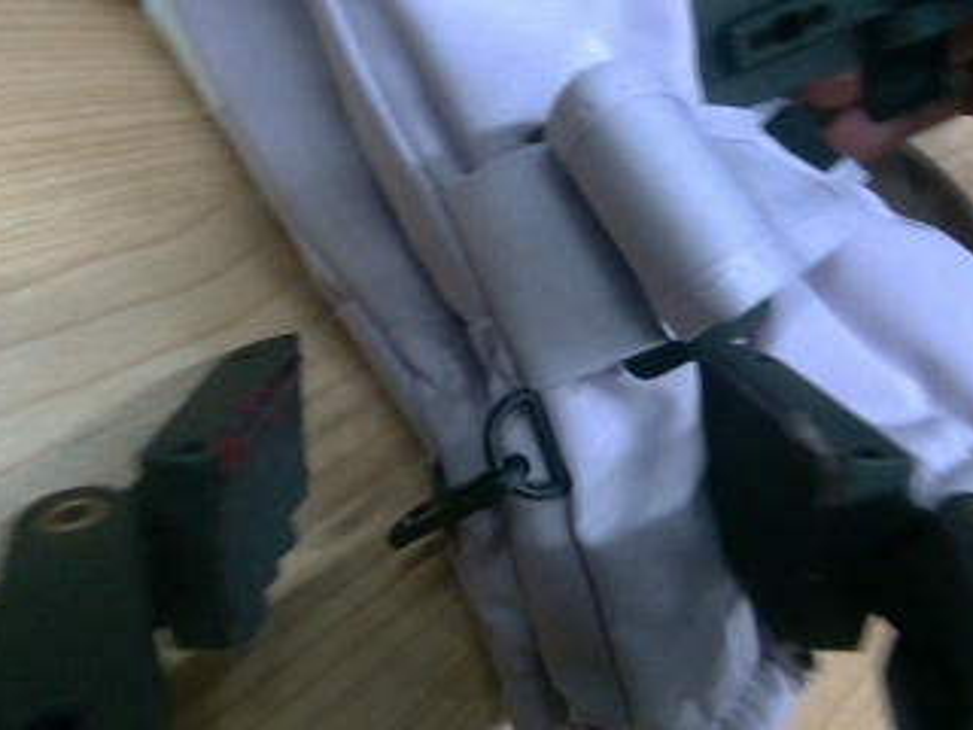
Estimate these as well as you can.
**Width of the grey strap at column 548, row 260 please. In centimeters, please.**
Approx. 1.6 cm

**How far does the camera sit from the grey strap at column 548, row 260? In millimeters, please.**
Approx. 79 mm

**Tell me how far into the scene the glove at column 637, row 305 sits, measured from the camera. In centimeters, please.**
Approx. 7.7 cm

